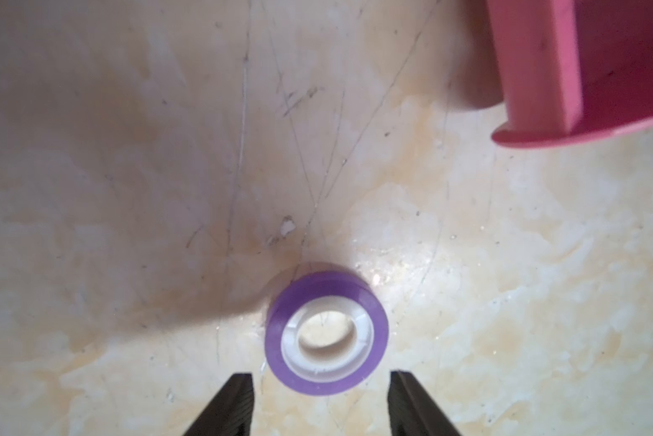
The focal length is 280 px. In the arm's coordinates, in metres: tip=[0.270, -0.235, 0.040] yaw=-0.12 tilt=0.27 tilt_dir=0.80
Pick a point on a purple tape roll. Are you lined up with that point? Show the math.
Purple tape roll: pixel (328, 290)
Spot straight below the gripper: (307, 331)
Error right in the picture ≈ 0.009 m
Error up in the picture ≈ 0.021 m
Picture right, in the arm's axes = (cos(yaw), sin(yaw)) = (cos(-0.12), sin(-0.12)) = (0.993, -0.120)
Picture up, in the arm's axes = (-sin(yaw), cos(yaw)) = (0.120, 0.993)
Move = error right × picture right + error up × picture up = 0.009 × (0.993, -0.120) + 0.021 × (0.120, 0.993) = (0.011, 0.020) m
Goal = tip + move = (0.270, -0.235) + (0.011, 0.020) = (0.281, -0.215) m
Distance to move = √(0.011² + 0.020²) = 0.023 m
Lined up (within 0.02 m)? 0.023 ≥ 0.02, so no
